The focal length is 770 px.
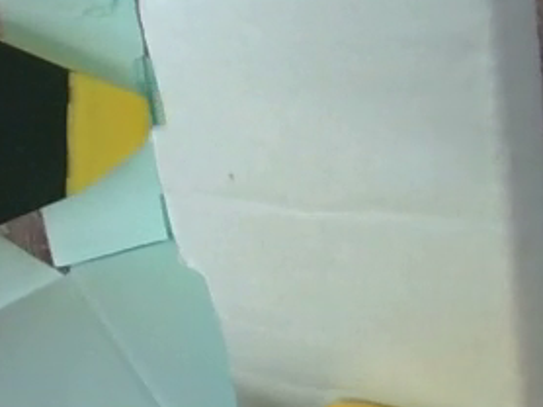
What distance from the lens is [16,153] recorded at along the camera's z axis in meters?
0.20

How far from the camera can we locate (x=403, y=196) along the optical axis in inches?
3.37

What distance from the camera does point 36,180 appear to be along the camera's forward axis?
0.685 ft

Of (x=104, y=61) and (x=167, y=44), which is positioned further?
(x=104, y=61)

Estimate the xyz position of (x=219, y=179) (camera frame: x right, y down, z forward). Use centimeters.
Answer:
(-0.7, -0.3, 9.9)

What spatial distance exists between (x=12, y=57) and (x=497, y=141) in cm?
15.2

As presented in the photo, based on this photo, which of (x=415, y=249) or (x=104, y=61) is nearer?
(x=415, y=249)

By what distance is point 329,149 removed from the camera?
0.09 m

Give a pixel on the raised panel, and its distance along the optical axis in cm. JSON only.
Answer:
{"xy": [362, 196], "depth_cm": 8.8}

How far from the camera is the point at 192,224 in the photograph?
10.5 cm

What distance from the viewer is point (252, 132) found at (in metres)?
0.09

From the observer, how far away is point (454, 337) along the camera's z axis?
0.289 ft

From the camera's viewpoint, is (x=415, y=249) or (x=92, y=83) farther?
(x=92, y=83)

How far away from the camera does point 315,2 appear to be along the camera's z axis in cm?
8.2

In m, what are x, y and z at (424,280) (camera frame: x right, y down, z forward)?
(0.017, 0.009, 0.088)

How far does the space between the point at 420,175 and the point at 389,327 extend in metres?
0.02
